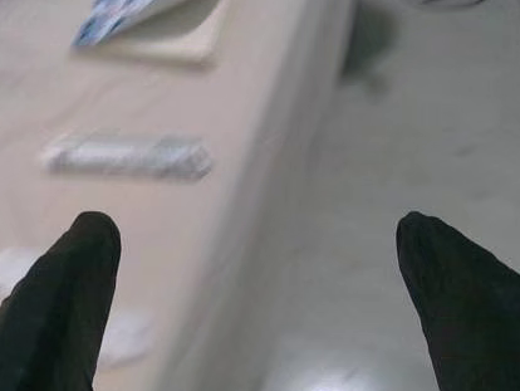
Determine the length of the small rolled-up white printed wrapper at pixel (163, 157).
close to 165 millimetres
distance camera the small rolled-up white printed wrapper at pixel (163, 157)
Depth: 488 millimetres.
